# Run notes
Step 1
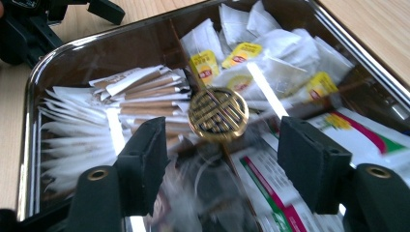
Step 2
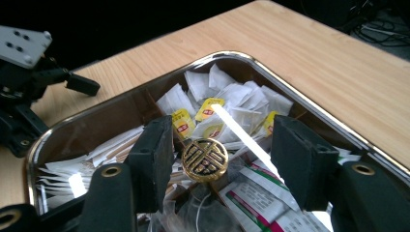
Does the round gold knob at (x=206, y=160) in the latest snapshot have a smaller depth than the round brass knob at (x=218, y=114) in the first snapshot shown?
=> no
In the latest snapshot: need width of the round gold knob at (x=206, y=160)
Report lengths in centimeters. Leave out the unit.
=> 3
